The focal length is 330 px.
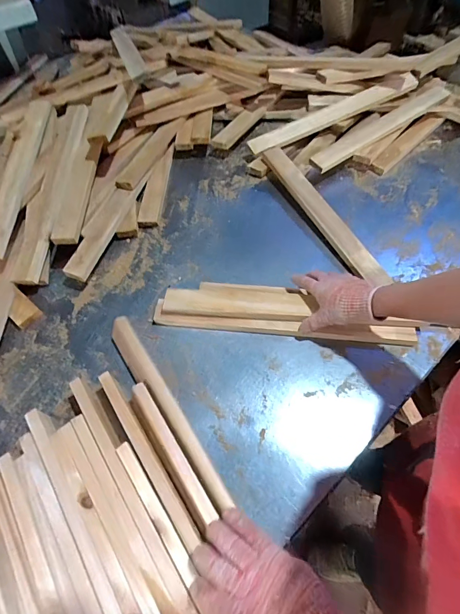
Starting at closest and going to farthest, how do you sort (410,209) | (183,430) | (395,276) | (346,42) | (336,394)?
(183,430), (336,394), (395,276), (410,209), (346,42)

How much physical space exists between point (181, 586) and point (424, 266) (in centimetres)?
74.5

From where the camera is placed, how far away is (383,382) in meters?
0.598

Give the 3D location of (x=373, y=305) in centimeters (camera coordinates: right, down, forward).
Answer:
(23.2, -0.3, 54.1)

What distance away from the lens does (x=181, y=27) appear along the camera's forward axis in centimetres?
169.1

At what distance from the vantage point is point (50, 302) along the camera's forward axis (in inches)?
28.97

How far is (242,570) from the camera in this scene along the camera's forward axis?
0.385 m

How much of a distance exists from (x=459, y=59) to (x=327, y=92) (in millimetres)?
503

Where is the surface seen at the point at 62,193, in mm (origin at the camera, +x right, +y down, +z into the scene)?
(-406, -276, 811)

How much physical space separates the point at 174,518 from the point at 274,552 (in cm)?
14.4

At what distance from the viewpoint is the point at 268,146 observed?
0.993 m

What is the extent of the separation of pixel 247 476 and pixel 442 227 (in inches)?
29.09

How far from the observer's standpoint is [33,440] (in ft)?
1.713

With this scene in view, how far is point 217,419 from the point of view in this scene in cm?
57.0

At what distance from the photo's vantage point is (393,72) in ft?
3.441

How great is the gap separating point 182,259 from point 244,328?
0.818 feet

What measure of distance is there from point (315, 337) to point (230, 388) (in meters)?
0.194

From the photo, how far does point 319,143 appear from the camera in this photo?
1.015m

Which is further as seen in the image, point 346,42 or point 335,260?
point 346,42

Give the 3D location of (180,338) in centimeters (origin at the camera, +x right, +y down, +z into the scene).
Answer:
(-9.9, 6.4, 66.8)

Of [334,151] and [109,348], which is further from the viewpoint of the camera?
[334,151]

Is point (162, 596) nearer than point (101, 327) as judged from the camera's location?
Yes

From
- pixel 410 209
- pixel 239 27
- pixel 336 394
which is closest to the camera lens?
pixel 336 394
